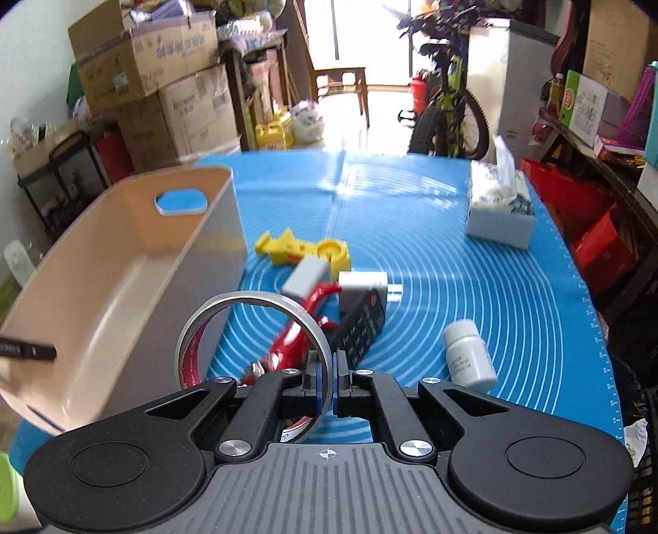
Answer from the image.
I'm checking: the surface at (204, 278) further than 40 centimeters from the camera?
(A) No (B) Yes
A
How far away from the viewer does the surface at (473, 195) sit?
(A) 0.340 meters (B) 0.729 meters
A
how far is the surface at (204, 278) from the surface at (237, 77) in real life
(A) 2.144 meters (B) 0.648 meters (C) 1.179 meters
C
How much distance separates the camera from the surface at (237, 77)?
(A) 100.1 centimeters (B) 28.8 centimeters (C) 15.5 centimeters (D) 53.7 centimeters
A
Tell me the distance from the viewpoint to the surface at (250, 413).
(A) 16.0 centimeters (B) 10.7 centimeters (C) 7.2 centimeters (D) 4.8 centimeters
C
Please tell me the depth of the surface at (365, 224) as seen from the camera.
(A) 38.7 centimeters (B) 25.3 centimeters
A
